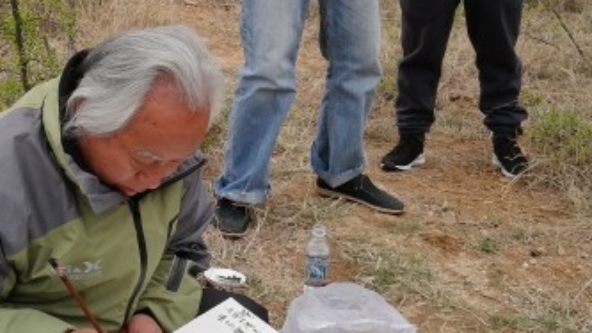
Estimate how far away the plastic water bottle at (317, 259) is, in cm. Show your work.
Edges: (317, 225), (317, 287)
Physical size ≈ 17.2 cm
Size in pixels = 287 - 225 = 62 px
Focal length ≈ 1020 px
Distance from the camera = focal length × physical size / size in pixels = 1020 × 17.2 / 62 = 283.0 cm
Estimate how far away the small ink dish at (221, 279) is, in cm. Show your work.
Edges: (200, 277), (248, 282)
Physical size ≈ 13.4 cm
Size in pixels = √((248 - 200)² + (282 - 277)²) = 48 px
Distance from the camera = focal length × physical size / size in pixels = 1020 × 13.4 / 48 = 284.8 cm
